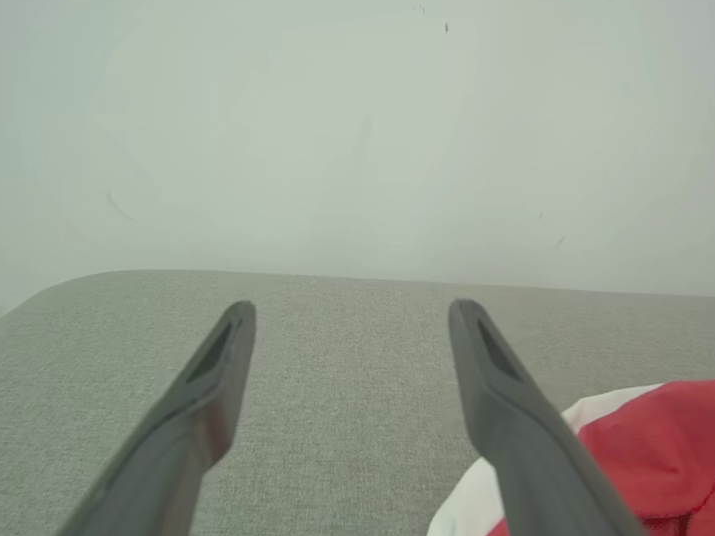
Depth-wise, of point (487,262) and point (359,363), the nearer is point (359,363).
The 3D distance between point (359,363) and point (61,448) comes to 191 mm.
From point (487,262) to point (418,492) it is 464 mm.
